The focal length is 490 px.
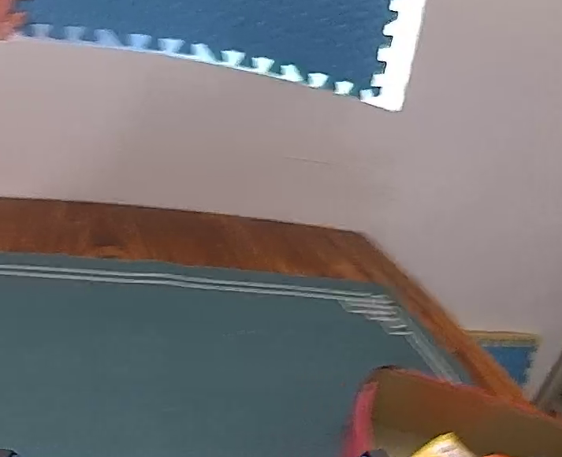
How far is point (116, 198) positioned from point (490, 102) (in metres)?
0.698

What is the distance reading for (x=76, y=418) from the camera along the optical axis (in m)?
0.286

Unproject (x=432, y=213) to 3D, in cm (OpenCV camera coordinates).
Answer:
(29.0, -3.7, 90.4)

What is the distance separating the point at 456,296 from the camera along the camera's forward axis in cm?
102.3

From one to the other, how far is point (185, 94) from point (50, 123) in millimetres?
192

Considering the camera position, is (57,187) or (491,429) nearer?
(491,429)

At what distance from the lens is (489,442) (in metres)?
0.367

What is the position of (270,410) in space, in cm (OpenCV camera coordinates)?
(-0.5, 13.8, 35.3)

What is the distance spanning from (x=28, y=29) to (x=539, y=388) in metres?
1.623

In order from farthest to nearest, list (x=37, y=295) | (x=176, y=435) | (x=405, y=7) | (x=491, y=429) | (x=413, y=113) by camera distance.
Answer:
(x=413, y=113), (x=405, y=7), (x=37, y=295), (x=491, y=429), (x=176, y=435)

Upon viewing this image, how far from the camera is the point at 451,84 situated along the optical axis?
812 mm

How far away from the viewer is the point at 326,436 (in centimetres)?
34.4

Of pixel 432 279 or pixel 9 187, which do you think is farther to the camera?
pixel 432 279

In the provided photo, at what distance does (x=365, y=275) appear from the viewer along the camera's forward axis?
67.7cm

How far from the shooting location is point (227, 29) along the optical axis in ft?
2.197

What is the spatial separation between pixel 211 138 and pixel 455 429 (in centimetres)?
51.3

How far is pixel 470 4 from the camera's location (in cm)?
76.6

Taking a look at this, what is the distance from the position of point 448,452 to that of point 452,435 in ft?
0.332

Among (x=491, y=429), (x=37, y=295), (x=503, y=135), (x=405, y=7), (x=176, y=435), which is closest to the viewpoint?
(x=176, y=435)

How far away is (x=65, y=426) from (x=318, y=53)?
63.8cm

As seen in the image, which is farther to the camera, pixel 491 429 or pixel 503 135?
pixel 503 135

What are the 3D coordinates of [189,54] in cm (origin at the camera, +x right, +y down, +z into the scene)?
(-12.0, -25.5, 66.6)

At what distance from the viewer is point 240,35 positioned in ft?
2.228
